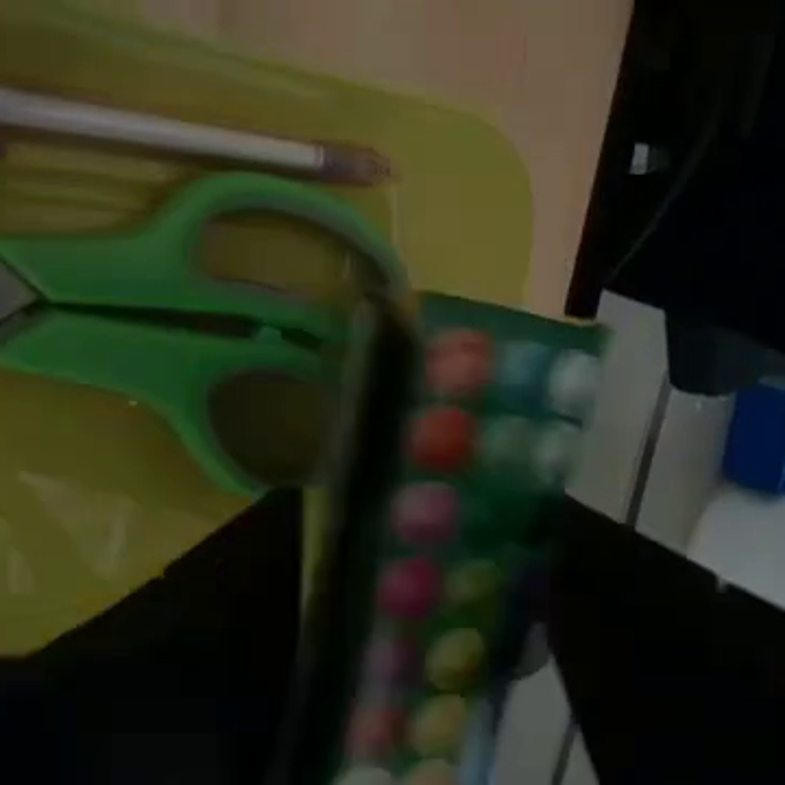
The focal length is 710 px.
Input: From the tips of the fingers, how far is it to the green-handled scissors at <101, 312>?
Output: 0.077 m.
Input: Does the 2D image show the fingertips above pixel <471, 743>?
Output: Yes.
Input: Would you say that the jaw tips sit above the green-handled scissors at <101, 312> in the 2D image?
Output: No.
